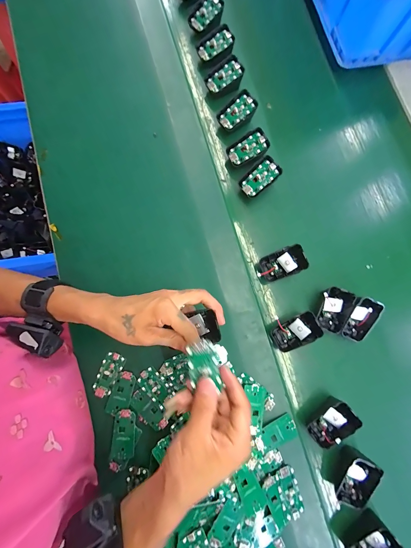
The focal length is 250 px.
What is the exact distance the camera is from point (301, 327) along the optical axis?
0.378m

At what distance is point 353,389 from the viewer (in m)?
0.633

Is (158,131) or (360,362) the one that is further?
(360,362)

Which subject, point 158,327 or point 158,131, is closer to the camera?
point 158,327

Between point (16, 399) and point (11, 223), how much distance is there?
1.656 ft

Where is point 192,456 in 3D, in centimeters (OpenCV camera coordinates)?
(-1.3, 17.3, 23.4)

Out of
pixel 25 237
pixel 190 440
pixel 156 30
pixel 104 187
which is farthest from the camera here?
pixel 25 237

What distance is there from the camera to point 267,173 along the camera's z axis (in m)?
0.415

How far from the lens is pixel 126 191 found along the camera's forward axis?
16.88 inches

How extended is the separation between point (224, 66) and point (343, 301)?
1.521 feet

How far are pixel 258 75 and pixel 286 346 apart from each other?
72.1 centimetres

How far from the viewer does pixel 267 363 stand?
1.238 ft

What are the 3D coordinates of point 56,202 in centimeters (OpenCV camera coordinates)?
(-25.3, -12.2, 41.7)

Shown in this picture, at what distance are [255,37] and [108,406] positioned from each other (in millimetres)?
879

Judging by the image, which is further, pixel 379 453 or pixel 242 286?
pixel 379 453

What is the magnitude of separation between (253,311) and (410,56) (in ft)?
2.037

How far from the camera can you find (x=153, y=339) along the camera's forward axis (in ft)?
0.939

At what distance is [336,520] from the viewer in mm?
357

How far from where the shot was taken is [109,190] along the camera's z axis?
1.391ft

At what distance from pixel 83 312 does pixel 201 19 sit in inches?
23.22

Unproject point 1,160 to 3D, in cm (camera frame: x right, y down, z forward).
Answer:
(-54.4, -30.2, 65.7)

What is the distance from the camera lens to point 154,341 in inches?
11.32

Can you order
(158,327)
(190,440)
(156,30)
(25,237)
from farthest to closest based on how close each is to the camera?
(25,237) → (156,30) → (158,327) → (190,440)
